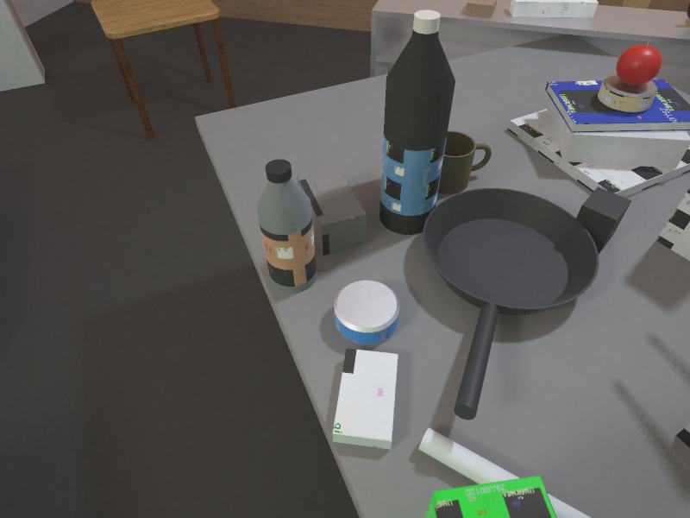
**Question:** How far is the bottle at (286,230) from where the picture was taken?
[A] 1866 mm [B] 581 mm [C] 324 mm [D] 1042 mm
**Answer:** [B] 581 mm

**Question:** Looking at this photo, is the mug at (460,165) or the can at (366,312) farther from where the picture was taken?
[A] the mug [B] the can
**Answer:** [A] the mug

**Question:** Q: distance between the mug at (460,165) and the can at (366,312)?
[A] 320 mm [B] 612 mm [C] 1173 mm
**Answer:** [A] 320 mm

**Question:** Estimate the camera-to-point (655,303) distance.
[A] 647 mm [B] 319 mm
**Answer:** [A] 647 mm

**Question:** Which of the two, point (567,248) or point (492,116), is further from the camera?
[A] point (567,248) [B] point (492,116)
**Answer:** [B] point (492,116)

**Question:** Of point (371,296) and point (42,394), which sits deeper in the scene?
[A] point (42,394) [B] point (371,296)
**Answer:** [A] point (42,394)

